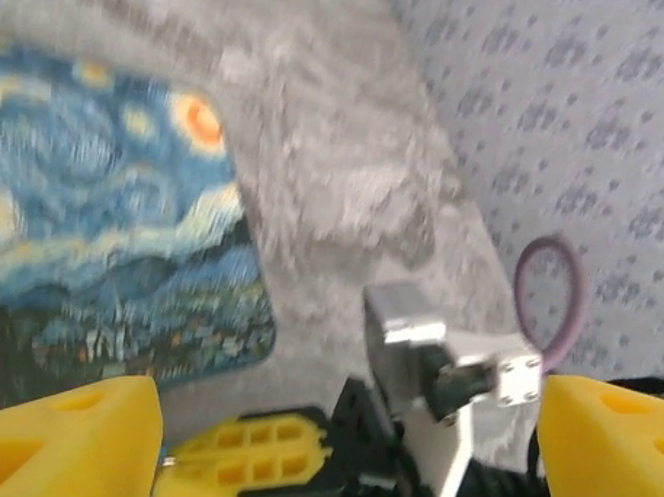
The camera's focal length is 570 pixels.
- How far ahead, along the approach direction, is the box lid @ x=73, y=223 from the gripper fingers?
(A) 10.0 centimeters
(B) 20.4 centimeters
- A
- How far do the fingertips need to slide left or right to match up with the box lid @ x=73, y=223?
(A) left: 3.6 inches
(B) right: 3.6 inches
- A
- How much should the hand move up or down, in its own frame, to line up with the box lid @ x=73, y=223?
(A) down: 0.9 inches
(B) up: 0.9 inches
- A
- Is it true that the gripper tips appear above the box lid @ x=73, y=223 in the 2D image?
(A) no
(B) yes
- A
